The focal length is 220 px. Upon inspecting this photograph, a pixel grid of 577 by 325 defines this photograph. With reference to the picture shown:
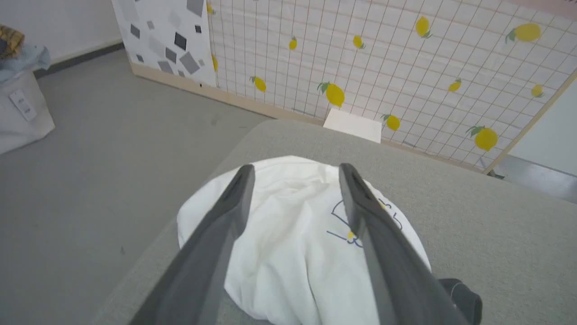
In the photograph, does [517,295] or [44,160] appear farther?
[44,160]

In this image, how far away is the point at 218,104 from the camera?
114.8 cm

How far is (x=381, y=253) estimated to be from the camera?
0.256 ft

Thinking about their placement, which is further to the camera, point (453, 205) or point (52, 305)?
point (52, 305)

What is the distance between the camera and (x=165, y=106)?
1090 millimetres

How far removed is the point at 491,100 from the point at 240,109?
1.023 meters

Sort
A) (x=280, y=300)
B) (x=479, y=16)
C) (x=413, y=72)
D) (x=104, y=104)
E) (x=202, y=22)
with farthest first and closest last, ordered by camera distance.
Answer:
(x=104, y=104) > (x=202, y=22) > (x=413, y=72) > (x=479, y=16) > (x=280, y=300)

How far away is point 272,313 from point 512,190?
0.456 metres

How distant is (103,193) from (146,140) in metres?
0.272

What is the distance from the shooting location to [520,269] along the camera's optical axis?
25.5cm

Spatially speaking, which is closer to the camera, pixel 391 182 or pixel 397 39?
pixel 391 182

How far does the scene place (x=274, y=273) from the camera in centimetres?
20.6

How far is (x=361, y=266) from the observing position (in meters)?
0.189

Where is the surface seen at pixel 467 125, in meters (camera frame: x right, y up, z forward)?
(0.667, 0.105, 0.800)

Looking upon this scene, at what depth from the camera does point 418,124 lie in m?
0.863

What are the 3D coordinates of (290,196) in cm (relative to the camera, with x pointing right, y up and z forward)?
(0.4, -4.9, 26.3)

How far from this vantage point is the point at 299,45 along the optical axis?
0.839 meters

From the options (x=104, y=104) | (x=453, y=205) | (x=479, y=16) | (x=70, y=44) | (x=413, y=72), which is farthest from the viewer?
(x=70, y=44)

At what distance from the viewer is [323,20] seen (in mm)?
760

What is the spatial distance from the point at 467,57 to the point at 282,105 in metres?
0.693

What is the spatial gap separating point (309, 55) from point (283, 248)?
0.791 meters

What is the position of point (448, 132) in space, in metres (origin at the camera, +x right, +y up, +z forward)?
(0.624, 0.082, 0.840)

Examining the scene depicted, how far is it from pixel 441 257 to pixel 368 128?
2.173 ft
